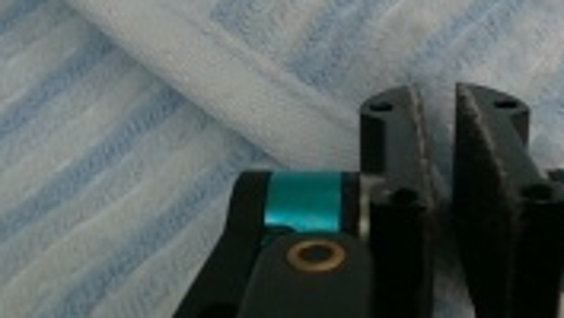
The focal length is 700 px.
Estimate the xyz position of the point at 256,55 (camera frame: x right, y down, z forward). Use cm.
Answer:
(-0.4, -1.7, 11.3)

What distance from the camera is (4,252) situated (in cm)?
11.6

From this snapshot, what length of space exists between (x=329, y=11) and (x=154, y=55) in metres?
0.03

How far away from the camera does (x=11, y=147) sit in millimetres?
125

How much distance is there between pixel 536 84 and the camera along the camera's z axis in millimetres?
116

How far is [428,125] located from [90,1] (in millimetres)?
70

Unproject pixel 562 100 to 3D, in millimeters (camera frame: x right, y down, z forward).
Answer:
(48, -10, 114)

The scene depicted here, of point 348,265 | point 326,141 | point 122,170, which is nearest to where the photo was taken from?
point 348,265

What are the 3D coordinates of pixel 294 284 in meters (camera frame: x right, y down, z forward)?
(0.001, 0.012, 0.065)

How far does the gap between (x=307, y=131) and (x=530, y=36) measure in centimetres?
5.3

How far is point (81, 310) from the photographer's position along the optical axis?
110 mm

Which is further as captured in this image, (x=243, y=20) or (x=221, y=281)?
(x=243, y=20)

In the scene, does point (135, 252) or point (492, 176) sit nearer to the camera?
point (492, 176)

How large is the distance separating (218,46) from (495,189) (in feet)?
0.19

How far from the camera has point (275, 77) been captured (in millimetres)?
108

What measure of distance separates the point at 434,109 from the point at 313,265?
0.05 metres

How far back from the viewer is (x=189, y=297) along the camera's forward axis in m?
0.07

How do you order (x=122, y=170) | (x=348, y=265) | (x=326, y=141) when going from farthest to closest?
(x=122, y=170) → (x=326, y=141) → (x=348, y=265)

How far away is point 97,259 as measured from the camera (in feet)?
0.37

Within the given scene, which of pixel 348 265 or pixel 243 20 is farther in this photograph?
pixel 243 20

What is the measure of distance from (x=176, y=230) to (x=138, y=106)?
0.03 meters

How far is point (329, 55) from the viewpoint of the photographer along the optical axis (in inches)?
4.47

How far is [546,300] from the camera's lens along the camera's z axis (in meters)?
0.07
